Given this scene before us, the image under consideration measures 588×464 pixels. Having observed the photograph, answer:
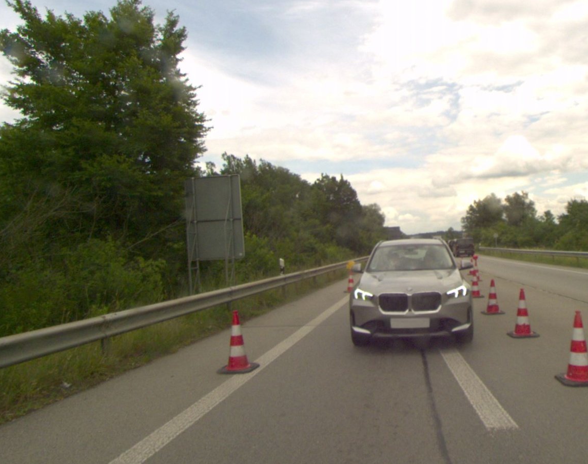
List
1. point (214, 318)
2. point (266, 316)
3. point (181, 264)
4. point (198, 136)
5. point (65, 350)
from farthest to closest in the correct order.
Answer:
1. point (181, 264)
2. point (198, 136)
3. point (266, 316)
4. point (214, 318)
5. point (65, 350)

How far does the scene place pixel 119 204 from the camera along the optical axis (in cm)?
1523

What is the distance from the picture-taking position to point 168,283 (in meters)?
14.4

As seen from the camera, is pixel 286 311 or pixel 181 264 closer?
pixel 286 311

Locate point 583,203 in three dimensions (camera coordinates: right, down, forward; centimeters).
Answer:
(3731, -383, 5378)

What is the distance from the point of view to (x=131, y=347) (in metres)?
7.82

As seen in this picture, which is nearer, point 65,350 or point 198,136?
point 65,350

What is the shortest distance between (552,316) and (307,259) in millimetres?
15673

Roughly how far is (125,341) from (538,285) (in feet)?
42.4

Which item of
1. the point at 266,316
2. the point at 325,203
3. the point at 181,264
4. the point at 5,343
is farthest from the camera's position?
the point at 325,203

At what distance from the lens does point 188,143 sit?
14497mm

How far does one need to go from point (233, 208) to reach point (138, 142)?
2877 mm

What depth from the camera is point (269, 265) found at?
19.6 metres

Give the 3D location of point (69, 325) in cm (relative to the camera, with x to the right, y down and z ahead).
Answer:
(-445, 196, 1098)

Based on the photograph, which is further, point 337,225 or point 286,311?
point 337,225

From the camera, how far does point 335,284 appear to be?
64.9 feet

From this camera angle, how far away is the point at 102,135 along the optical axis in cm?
1375

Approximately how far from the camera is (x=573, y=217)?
54005mm

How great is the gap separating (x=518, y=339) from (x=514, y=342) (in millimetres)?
160

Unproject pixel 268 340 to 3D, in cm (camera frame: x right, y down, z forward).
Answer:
(-37, 197, 871)

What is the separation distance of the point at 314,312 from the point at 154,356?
16.3ft

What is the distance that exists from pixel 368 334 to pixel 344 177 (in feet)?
146

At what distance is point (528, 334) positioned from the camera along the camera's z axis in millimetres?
6524
